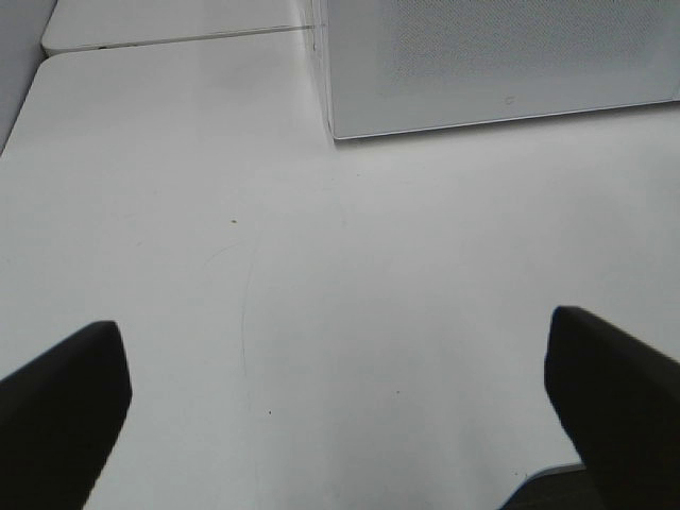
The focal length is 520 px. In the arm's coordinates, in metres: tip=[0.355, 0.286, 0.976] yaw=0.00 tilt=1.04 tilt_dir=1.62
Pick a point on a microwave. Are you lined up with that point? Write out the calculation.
Microwave: at (405, 66)
Spot straight below the gripper: below the image
Offset right in the image ≈ 0.049 m
Offset up in the image ≈ 0.340 m
Image right, in the arm's axes = (cos(yaw), sin(yaw)) = (cos(0.00), sin(0.00)) = (1.000, 0.000)
Image up, in the arm's axes = (-sin(yaw), cos(yaw)) = (0.000, 1.000)
Move = offset right · image right + offset up · image up = 0.049 · (1.000, 0.000) + 0.340 · (0.000, 1.000) = (0.049, 0.340) m
Target = tip + move = (0.355, 0.286) + (0.049, 0.340) = (0.404, 0.626) m
Length of the move = √(0.049² + 0.340²) = 0.344 m
Lined up (within 0.02 m)? 0.344 ≥ 0.02, so no
